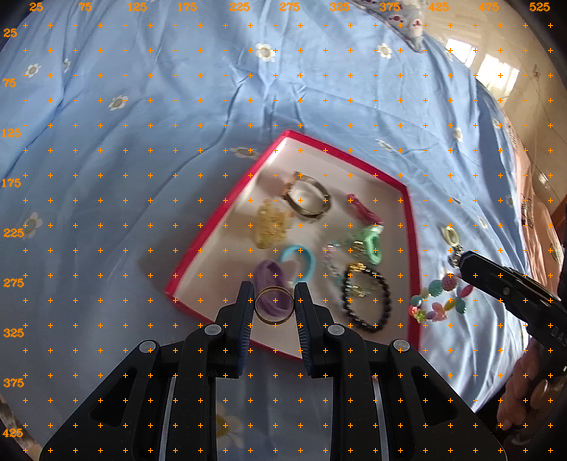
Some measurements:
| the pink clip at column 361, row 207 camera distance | 25.9 centimetres. |
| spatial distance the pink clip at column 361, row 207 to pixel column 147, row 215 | 24.1 centimetres. |
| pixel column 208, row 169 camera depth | 23.7 centimetres. |
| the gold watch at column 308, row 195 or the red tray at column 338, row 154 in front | The gold watch. |
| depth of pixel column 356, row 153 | 33.8 centimetres. |
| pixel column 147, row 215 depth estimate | 17.9 centimetres. |
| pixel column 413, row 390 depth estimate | 4.3 centimetres. |
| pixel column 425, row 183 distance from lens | 34.9 centimetres. |
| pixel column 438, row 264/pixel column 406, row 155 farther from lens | Pixel column 406, row 155. |
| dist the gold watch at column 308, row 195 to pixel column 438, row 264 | 21.2 centimetres. |
